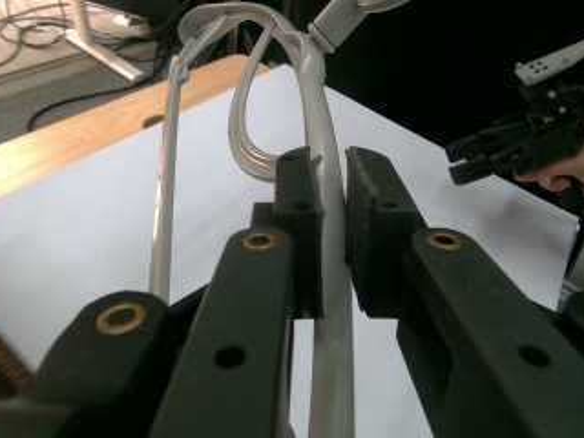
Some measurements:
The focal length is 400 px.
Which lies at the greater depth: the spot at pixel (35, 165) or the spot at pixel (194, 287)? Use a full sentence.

Of the spot at pixel (35, 165) and the spot at pixel (194, 287), the more distant from the viewpoint is the spot at pixel (35, 165).

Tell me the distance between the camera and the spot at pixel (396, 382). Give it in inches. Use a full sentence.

The estimated depth of the spot at pixel (396, 382) from the camera is 12.7 in.

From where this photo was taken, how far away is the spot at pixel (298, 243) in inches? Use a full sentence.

The camera is separated from the spot at pixel (298, 243) by 3.4 in.

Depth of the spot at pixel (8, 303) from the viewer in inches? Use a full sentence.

The spot at pixel (8, 303) sits 12.6 in from the camera.

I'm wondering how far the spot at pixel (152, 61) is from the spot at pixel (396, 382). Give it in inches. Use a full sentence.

From the spot at pixel (396, 382) to the spot at pixel (152, 61) it is 74.8 in.

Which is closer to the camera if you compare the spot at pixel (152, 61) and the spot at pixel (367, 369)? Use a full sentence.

Of the two, the spot at pixel (152, 61) and the spot at pixel (367, 369), the one nearest the camera is the spot at pixel (367, 369).

